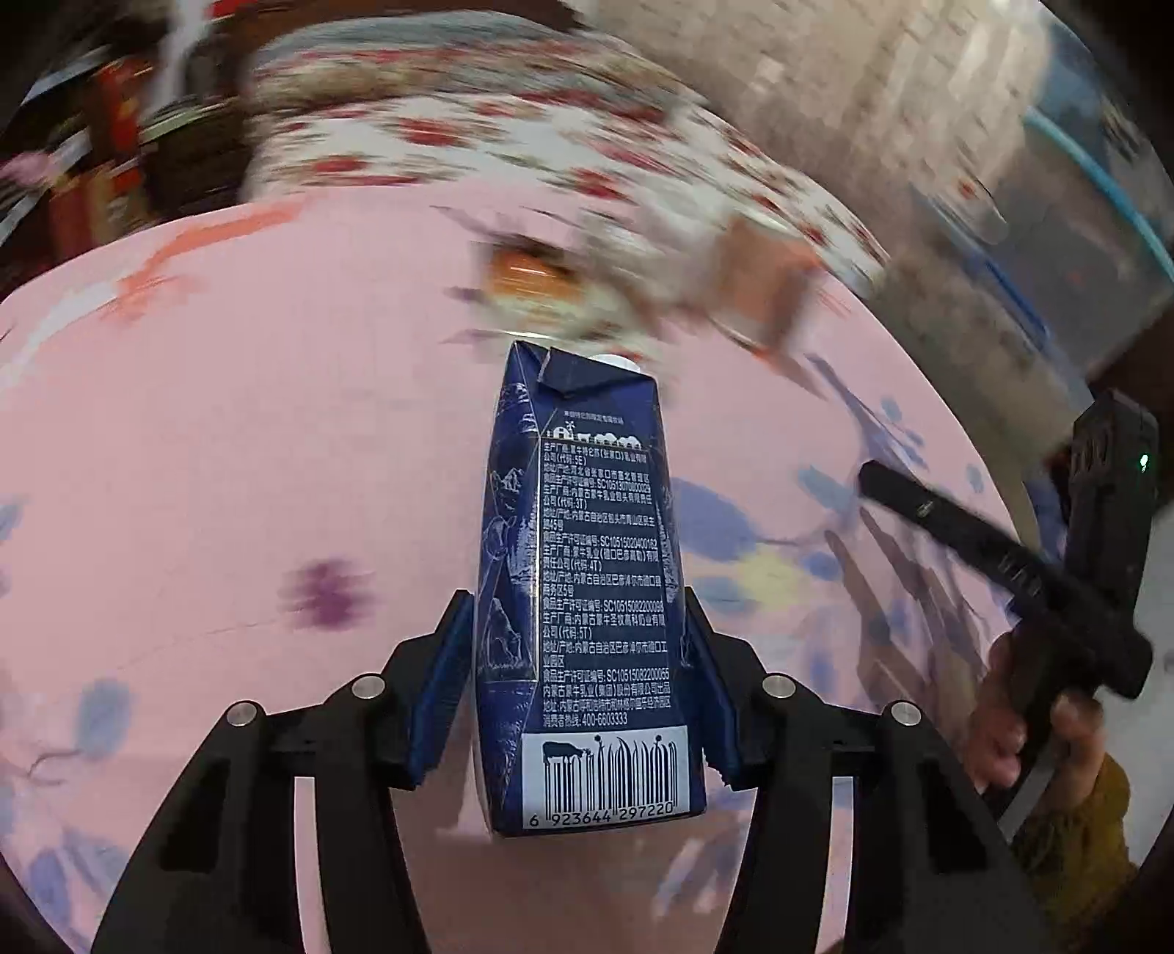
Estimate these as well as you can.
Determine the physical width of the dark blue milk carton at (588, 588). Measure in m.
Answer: 0.047 m
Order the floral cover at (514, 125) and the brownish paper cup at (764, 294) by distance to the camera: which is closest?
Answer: the brownish paper cup
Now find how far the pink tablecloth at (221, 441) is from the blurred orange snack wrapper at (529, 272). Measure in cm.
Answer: 18.0 cm
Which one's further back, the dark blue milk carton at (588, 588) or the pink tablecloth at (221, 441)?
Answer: the pink tablecloth
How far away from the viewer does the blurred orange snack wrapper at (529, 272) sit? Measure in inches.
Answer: 9.0 in
